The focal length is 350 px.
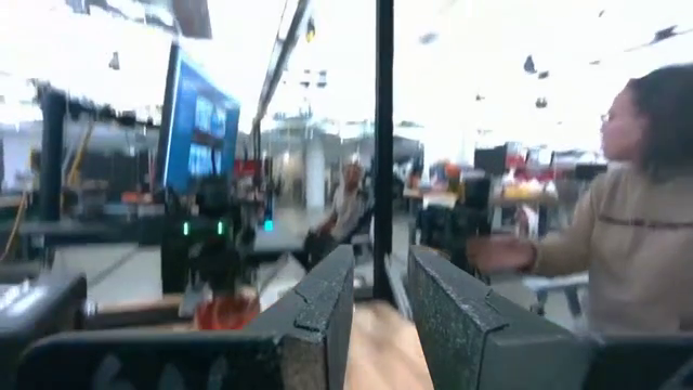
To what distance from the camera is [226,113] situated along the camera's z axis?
1.396 m

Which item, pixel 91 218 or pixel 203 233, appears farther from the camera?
pixel 91 218

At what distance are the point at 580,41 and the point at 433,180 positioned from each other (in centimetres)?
253.6

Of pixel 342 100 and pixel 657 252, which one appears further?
pixel 342 100

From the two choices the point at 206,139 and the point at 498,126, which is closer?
the point at 206,139

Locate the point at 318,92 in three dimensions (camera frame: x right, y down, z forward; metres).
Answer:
(-0.384, -1.325, 4.392)

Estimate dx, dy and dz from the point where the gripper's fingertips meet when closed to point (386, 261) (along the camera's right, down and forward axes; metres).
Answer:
(0.076, 0.130, 0.721)

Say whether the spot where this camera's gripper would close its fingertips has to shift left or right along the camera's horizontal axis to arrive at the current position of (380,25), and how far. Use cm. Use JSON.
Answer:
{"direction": "right", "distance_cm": 6.1}

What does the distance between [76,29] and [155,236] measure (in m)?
4.200

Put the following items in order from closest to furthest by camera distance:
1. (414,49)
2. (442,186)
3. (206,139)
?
(206,139), (442,186), (414,49)

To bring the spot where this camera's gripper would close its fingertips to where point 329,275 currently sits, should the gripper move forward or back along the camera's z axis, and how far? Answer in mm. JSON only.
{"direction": "back", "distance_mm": 27}

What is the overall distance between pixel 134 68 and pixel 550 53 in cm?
494.2

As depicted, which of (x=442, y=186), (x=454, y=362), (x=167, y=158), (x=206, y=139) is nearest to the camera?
(x=454, y=362)

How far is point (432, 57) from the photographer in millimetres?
4165

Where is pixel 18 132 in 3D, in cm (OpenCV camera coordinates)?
(-354.2, -70.4, 372.3)

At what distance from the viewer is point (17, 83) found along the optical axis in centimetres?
370.7

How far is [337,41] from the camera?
4109mm

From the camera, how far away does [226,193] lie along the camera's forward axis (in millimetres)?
650

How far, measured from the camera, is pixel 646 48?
3724mm

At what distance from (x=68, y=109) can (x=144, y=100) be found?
11.612ft

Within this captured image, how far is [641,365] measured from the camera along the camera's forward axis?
0.116ft

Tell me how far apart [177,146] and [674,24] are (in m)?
4.824

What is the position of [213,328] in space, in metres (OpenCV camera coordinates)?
(-0.188, 0.180, 0.483)

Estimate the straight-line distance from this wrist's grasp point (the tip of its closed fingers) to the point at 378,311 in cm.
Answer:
70.1

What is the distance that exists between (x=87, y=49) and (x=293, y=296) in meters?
5.121

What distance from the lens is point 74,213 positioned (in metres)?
1.078

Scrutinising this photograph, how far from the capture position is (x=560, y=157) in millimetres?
4243
